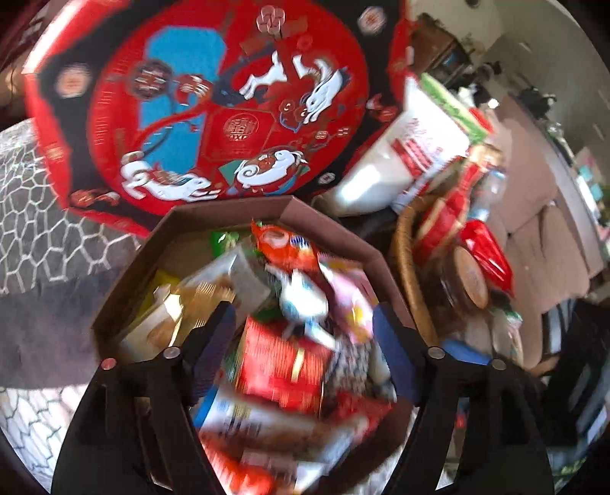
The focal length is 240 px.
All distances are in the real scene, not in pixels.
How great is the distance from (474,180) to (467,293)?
13.9 cm

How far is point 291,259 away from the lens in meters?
0.197

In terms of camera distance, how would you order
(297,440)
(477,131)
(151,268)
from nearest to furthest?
(297,440), (151,268), (477,131)

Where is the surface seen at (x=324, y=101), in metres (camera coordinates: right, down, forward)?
(0.013, -0.090, 0.127)

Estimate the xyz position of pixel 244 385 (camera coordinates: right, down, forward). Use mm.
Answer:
(-36, 87, 125)

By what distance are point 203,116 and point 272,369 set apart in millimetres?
151

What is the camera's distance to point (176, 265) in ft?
0.576

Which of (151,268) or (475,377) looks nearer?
(475,377)

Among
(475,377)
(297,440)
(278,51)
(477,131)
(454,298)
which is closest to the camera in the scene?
(475,377)

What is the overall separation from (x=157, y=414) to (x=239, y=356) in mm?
97

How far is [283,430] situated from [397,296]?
6.29 inches

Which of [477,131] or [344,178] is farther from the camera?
[477,131]

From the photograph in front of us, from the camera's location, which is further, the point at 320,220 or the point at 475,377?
the point at 320,220

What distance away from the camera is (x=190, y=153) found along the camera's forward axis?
12.2 centimetres

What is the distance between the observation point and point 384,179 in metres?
0.263

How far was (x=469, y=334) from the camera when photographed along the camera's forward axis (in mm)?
219

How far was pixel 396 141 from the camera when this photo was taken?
0.312m

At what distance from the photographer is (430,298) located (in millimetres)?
238

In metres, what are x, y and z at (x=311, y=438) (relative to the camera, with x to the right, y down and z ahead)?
(0.005, 0.132, 0.121)

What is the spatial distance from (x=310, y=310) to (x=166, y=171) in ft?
0.441

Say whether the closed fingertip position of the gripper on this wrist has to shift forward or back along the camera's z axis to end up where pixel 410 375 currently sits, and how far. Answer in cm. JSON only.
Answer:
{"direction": "back", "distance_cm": 6.5}

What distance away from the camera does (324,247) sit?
9.61 inches

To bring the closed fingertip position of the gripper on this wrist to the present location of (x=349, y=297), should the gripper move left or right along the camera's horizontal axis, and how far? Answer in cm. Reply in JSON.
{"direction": "right", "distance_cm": 3.7}

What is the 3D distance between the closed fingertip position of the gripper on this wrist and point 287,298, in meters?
0.044

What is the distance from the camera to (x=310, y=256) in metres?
0.200

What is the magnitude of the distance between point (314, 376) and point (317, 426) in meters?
0.041

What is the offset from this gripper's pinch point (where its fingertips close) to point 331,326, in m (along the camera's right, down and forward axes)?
(0.022, 0.031, 0.050)
